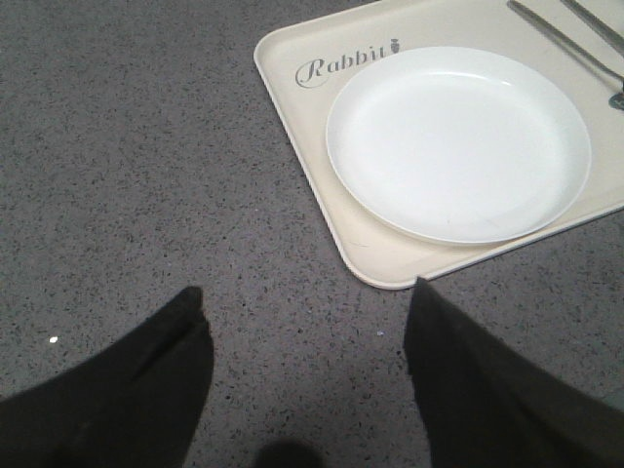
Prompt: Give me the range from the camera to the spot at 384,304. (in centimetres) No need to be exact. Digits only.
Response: 30

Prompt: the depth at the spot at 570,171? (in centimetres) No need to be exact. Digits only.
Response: 34

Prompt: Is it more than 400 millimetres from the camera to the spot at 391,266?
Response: Nope.

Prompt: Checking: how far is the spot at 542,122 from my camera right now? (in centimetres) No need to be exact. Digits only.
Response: 37

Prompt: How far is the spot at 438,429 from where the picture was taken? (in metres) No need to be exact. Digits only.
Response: 0.10

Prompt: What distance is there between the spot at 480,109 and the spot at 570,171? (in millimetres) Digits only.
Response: 83

